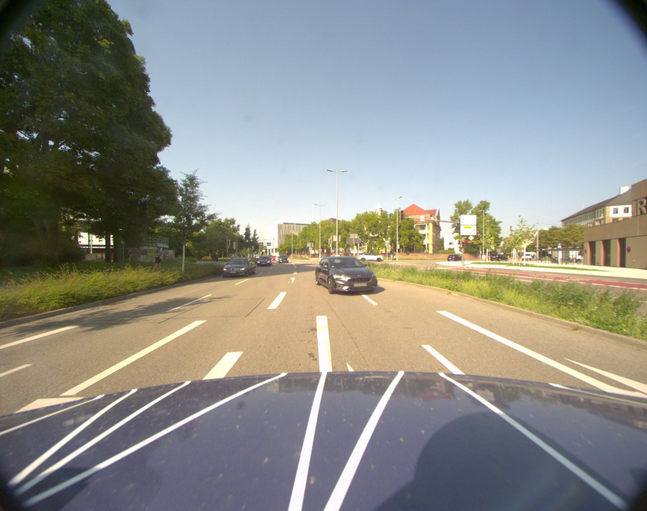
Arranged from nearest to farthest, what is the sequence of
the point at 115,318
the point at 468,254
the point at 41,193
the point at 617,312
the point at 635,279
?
1. the point at 617,312
2. the point at 115,318
3. the point at 41,193
4. the point at 635,279
5. the point at 468,254

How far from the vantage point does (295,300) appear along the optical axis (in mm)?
8301

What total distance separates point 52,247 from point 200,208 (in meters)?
13.4

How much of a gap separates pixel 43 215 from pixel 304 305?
1584cm

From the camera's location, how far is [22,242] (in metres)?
19.0

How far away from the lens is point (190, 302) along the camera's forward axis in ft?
28.0

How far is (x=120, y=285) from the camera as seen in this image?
9315 mm

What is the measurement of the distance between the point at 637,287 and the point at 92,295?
22.1m

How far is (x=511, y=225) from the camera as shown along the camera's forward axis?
32.4m

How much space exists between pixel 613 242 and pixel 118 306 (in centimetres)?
3911

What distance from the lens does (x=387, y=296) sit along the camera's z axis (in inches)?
341

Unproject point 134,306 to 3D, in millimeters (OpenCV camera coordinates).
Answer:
(-6717, 1708, 8012)

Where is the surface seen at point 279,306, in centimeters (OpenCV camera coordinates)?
(-149, 159, 742)

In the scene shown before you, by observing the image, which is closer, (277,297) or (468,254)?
(277,297)

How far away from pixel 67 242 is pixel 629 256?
50529mm

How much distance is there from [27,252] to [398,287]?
31503mm

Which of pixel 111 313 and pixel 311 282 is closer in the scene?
pixel 111 313

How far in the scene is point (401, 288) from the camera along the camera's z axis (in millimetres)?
10358

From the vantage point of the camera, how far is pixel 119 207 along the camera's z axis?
49.8ft

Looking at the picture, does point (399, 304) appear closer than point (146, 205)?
Yes

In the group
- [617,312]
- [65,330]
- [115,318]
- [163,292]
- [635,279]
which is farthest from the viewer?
[635,279]

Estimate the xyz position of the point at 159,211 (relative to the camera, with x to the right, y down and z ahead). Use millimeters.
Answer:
(-12145, -3397, 16711)

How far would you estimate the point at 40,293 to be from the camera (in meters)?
6.98
